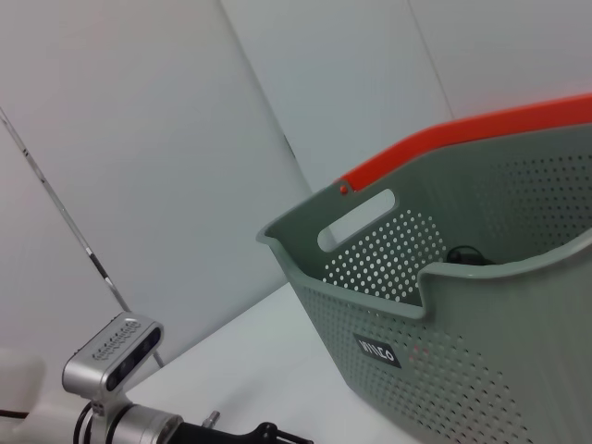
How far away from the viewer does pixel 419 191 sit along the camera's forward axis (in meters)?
0.650

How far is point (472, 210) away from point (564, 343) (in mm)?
367

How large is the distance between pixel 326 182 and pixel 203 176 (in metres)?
0.205

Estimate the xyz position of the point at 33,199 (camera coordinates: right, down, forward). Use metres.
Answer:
(-0.394, -0.037, 0.831)

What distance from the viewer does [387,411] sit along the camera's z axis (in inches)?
19.88

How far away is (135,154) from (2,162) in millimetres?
184

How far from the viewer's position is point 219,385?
0.755 meters

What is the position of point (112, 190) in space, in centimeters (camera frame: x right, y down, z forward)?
(-29.4, -5.3, 87.4)

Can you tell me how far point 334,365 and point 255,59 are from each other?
1.722ft

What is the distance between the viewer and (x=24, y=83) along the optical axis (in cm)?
81.1

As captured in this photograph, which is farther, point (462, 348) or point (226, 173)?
point (226, 173)

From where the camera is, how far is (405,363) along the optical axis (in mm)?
412

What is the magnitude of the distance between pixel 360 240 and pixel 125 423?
30.7cm

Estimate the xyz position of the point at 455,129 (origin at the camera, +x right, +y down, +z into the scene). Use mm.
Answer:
(166, -103, 606)

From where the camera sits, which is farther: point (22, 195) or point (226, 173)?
point (226, 173)

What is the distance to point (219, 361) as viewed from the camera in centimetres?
82.3

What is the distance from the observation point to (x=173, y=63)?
2.939 feet

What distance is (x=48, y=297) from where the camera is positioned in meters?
0.850

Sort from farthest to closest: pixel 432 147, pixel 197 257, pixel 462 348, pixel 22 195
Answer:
1. pixel 197 257
2. pixel 22 195
3. pixel 432 147
4. pixel 462 348

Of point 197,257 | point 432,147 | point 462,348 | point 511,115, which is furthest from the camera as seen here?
point 197,257

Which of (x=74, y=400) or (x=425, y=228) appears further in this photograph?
(x=425, y=228)

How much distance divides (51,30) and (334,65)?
16.31 inches

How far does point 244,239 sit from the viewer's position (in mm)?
969
